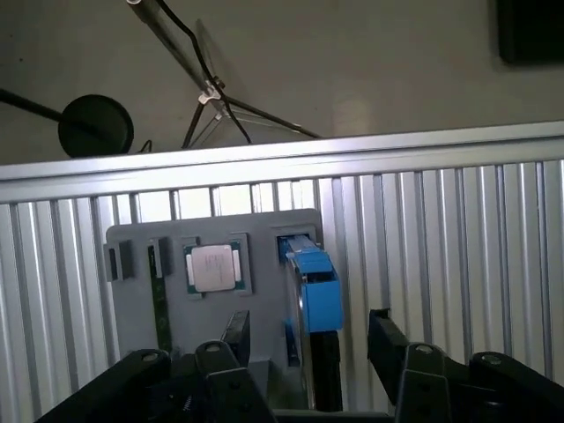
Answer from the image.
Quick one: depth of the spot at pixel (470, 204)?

33.7cm.

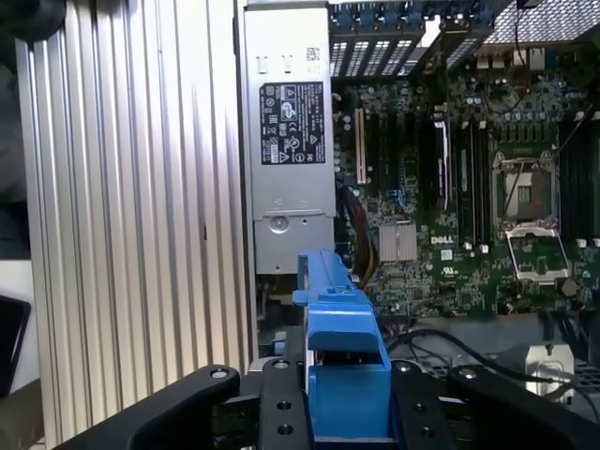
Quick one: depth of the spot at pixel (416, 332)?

43.8cm.

